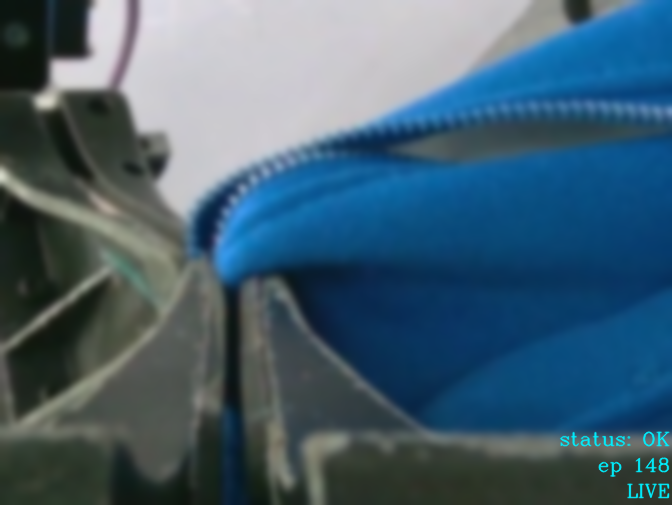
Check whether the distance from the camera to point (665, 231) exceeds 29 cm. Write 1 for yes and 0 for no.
0
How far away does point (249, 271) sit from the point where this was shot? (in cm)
13.7
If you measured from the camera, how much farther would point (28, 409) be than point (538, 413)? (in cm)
5.6
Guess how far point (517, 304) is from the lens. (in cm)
16.1
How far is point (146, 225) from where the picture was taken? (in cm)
19.6
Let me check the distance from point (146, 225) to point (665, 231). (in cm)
10.9
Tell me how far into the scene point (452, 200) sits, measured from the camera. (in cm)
15.0
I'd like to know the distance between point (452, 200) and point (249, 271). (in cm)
3.8
